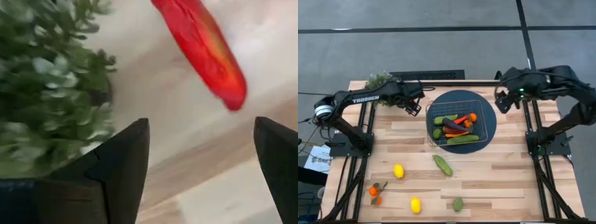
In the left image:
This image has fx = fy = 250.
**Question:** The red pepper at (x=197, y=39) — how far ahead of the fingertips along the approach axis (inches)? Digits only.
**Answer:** 3.9

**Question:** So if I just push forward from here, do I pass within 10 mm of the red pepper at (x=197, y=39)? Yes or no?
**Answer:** no

